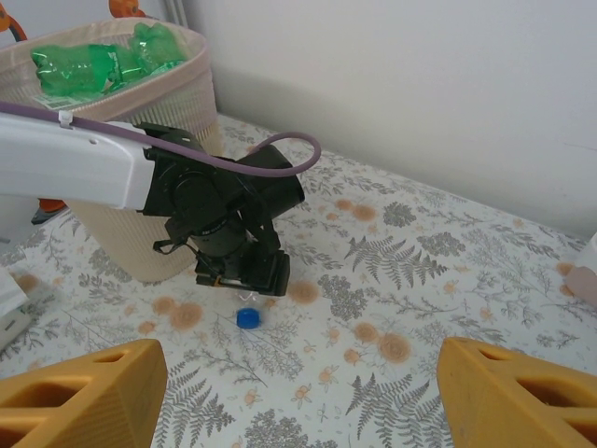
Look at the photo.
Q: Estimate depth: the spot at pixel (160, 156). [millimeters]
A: around 289 millimetres
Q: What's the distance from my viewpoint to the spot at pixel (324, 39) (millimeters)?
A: around 692 millimetres
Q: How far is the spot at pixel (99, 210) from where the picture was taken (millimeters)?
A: around 443 millimetres
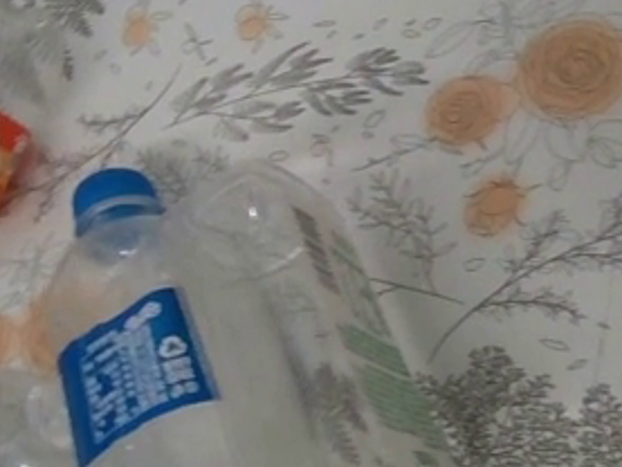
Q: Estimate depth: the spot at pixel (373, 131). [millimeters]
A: around 324 millimetres
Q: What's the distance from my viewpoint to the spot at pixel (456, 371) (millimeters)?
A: around 280 millimetres
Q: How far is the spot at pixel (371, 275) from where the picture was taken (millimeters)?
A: around 305 millimetres
